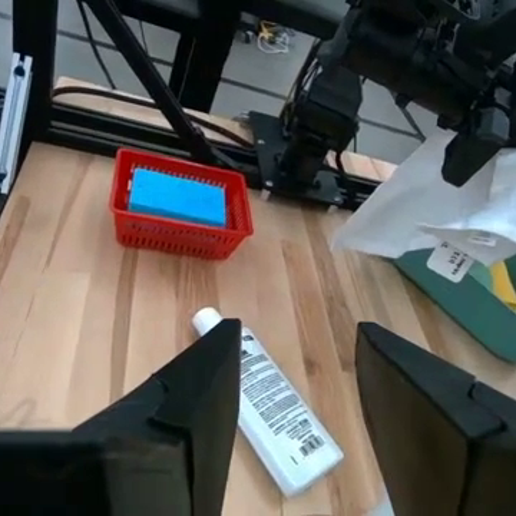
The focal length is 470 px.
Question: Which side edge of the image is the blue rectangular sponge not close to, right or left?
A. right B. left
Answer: A

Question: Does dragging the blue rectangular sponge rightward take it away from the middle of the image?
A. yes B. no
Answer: B

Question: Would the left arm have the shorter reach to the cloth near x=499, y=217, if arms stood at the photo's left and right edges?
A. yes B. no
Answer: B

